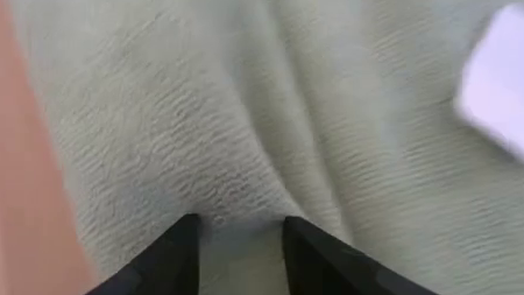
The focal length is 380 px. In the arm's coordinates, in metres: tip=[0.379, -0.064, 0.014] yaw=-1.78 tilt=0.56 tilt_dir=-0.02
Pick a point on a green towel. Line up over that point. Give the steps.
Green towel: pixel (239, 217)
Going straight down, the gripper lands at: (247, 241)
Gap right in the picture: about -0.001 m
Gap up in the picture: about 0.007 m
Picture right, in the arm's axes = (cos(yaw), sin(yaw)) = (cos(-1.78), sin(-1.78)) = (-0.208, -0.978)
Picture up, in the arm's axes = (-sin(yaw), cos(yaw)) = (0.978, -0.208)
Move = gap right * picture right + gap up * picture up = -0.001 * (-0.208, -0.978) + 0.007 * (0.978, -0.208) = (0.007, 0.000) m
Goal = tip + move = (0.379, -0.064) + (0.007, 0.000) = (0.386, -0.064) m
Length of the move = sqrt(0.007^2 + 0.000^2) = 0.007 m
Lined up before the move (within 0.02 m)? 0.007 < 0.02, so yes
